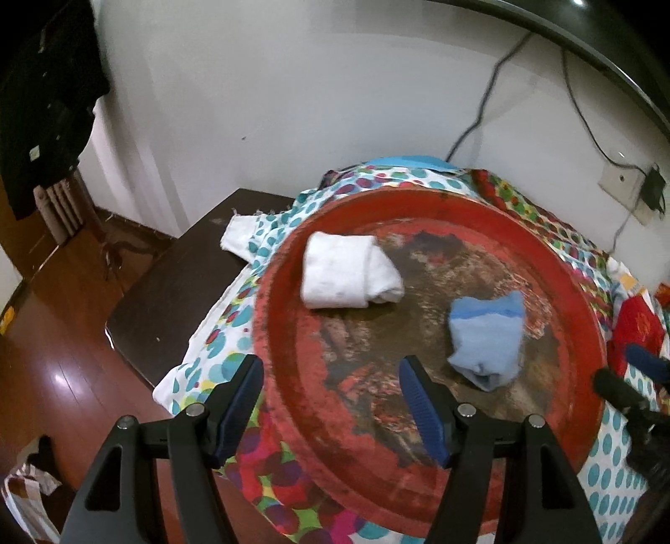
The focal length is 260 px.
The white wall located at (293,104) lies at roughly 40.5 cm from the camera.
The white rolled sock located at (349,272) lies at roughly 18.0 cm from the camera.
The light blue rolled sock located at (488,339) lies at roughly 14.9 cm from the camera.
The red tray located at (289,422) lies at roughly 11.8 cm from the camera.
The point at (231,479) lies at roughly 12.7 cm from the camera.
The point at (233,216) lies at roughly 53.3 cm from the camera.
